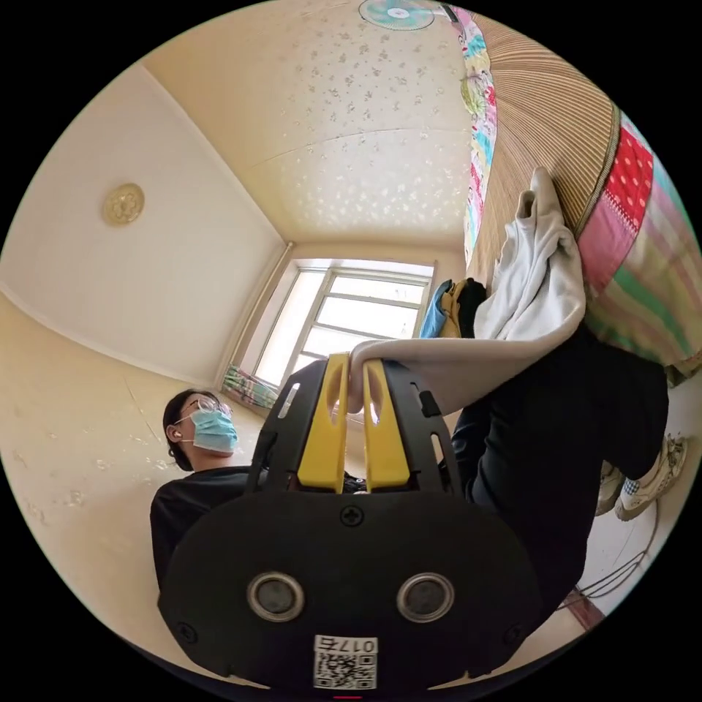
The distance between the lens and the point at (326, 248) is 265.1 cm.
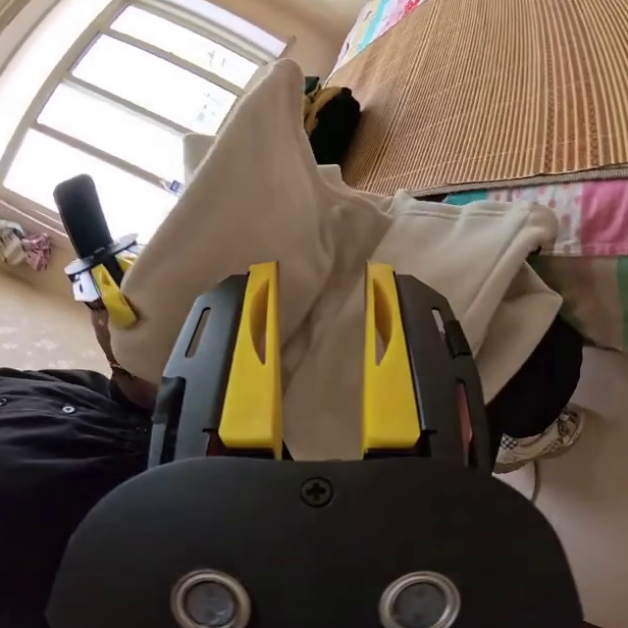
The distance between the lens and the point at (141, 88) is 132.8 cm.
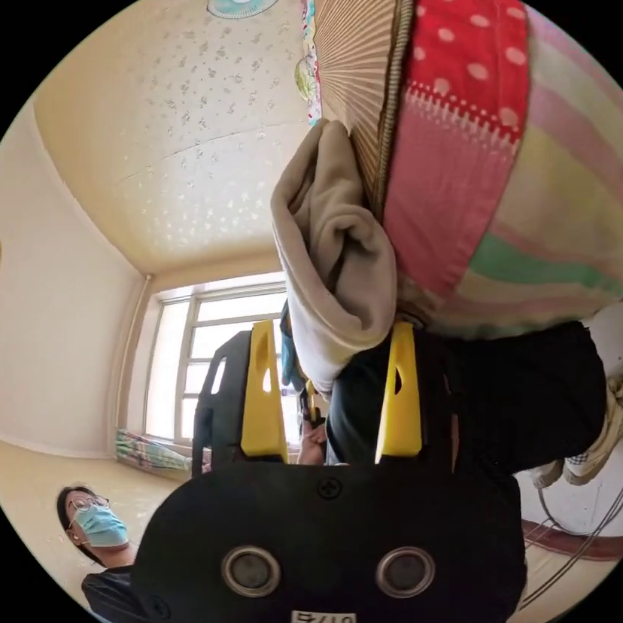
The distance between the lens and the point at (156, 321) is 254.5 cm.
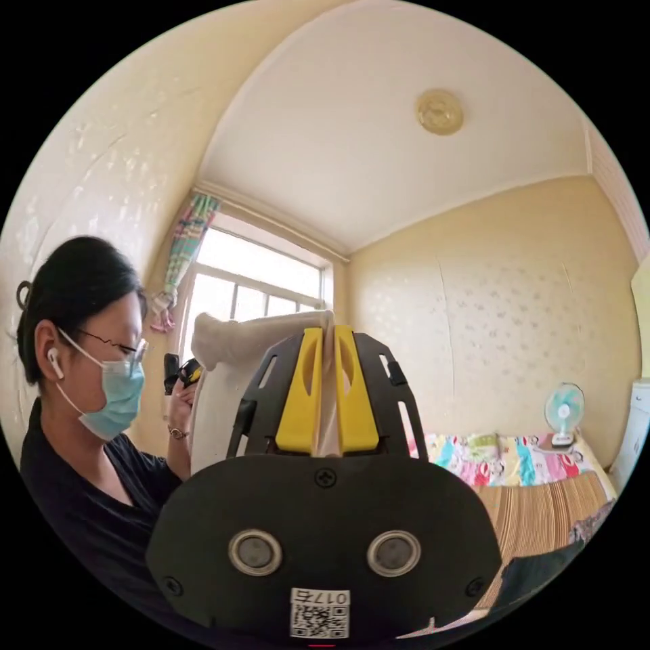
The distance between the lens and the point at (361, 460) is 4.9 cm.
